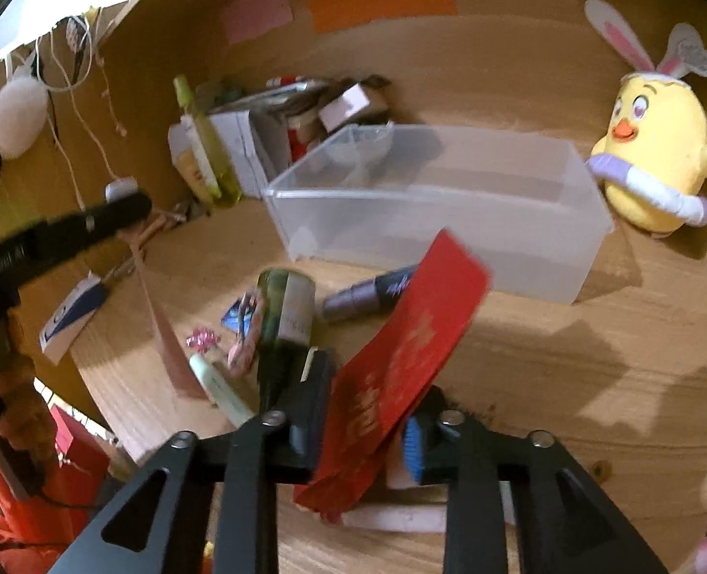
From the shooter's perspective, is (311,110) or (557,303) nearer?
(557,303)

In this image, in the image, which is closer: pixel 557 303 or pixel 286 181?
pixel 557 303

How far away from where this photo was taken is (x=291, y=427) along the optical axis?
7.5 centimetres

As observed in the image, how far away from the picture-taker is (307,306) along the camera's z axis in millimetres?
194

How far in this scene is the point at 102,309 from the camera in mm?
313

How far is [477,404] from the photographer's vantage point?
0.500 feet

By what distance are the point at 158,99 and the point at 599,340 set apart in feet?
2.18

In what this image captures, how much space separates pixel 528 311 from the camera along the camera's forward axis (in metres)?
0.19

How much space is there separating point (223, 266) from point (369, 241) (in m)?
0.17

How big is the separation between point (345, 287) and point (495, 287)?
0.387ft

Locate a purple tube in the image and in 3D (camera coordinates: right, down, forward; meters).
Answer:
(364, 295), at (0.007, 0.006, 0.205)

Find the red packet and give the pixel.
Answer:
(403, 368)

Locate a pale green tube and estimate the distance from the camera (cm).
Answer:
[218, 388], 17.9 cm

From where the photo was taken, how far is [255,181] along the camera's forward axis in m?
0.38

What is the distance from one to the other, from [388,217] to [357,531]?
19.4 centimetres

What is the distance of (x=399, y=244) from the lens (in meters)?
0.22

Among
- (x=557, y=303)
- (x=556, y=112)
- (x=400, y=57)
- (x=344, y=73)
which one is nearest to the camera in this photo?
(x=557, y=303)

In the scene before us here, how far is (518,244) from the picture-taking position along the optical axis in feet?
0.56

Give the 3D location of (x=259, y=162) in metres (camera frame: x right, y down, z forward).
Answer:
(-0.119, -0.158, 0.346)

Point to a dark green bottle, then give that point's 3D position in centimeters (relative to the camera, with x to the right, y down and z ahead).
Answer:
(286, 315), at (-4.1, 1.7, 18.1)

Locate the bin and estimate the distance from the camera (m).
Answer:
(442,208), 0.176 m

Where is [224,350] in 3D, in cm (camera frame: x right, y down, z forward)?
(-10.3, 5.0, 22.2)
